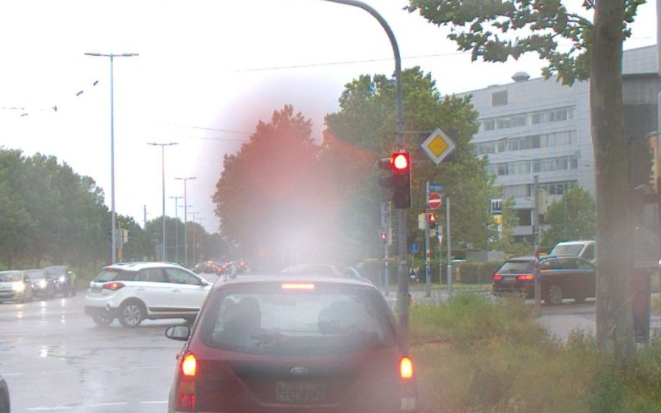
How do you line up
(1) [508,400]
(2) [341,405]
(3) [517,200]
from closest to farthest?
(2) [341,405]
(3) [517,200]
(1) [508,400]

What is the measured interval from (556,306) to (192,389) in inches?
106

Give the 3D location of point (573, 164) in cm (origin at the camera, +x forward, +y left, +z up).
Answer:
(845, -170, 27)

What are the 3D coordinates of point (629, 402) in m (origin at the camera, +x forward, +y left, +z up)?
(10.93, -2.73, -1.71)

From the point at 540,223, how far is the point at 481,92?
968mm

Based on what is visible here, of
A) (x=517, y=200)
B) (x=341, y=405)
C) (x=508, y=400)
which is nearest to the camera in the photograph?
(x=341, y=405)

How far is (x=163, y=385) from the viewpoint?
7234 millimetres

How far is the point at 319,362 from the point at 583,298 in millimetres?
2167

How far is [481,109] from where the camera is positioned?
8.52 meters

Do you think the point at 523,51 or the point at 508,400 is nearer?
the point at 523,51

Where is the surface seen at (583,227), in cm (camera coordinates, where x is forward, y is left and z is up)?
(838, -176, -14)

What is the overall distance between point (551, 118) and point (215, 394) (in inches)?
119

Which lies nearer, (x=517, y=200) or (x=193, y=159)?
(x=193, y=159)

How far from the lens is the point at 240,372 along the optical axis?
285 inches

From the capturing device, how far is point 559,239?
8325 millimetres

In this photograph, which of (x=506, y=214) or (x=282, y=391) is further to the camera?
(x=506, y=214)

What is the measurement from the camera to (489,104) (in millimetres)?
8484

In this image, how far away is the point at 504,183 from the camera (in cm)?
842

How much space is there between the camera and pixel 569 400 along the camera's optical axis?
1102 cm

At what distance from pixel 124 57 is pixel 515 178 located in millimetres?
45216

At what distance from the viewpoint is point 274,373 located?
23.9 ft

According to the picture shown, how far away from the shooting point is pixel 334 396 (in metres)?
7.24

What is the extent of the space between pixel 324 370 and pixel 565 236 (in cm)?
214
